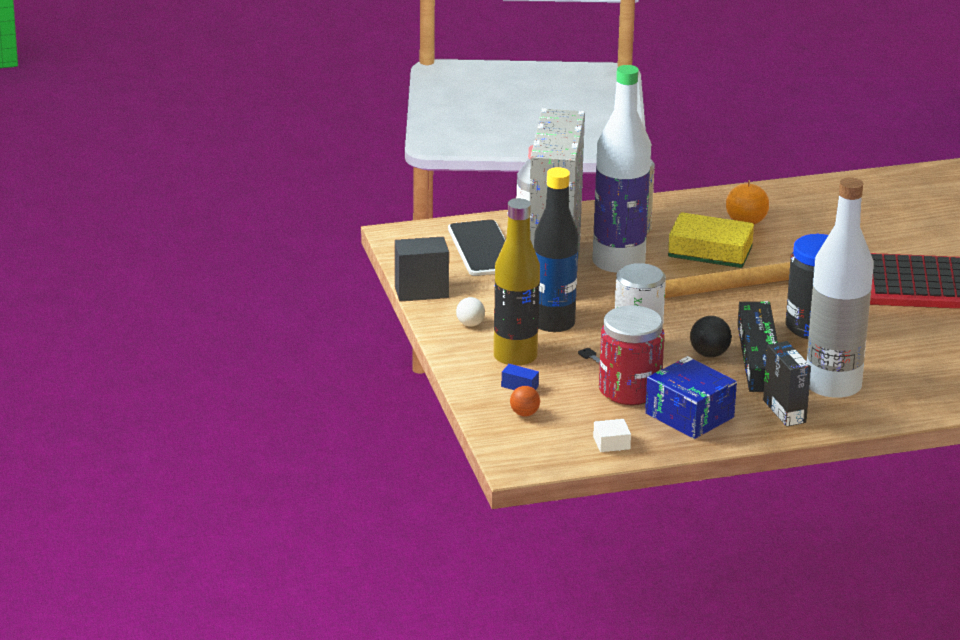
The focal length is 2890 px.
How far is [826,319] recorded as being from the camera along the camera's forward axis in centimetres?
377.7

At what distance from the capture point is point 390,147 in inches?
246.01

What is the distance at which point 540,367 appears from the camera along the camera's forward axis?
12.744 feet

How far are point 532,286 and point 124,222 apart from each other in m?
2.253

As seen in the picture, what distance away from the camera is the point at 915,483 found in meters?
5.139

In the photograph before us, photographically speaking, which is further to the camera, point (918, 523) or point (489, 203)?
point (489, 203)

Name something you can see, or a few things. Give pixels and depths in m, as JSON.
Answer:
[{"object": "ball", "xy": [525, 401], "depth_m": 3.752}, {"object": "sponge", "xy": [711, 240], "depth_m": 4.123}]

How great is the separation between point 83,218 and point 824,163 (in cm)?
158.6

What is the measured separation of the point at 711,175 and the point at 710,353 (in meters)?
2.304

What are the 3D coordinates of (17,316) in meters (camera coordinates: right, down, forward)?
(-0.896, -0.007, 5.597)

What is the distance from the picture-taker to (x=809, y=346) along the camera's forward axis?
12.552ft

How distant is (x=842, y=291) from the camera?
3749mm

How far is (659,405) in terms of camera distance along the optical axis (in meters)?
3.761

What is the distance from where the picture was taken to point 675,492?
5.101m

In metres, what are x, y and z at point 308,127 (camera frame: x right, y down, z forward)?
(-0.376, -0.422, 6.326)

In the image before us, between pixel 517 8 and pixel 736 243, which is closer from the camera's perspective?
pixel 736 243

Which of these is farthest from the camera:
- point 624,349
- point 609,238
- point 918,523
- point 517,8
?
point 517,8

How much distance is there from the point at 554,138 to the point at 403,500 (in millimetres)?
1246
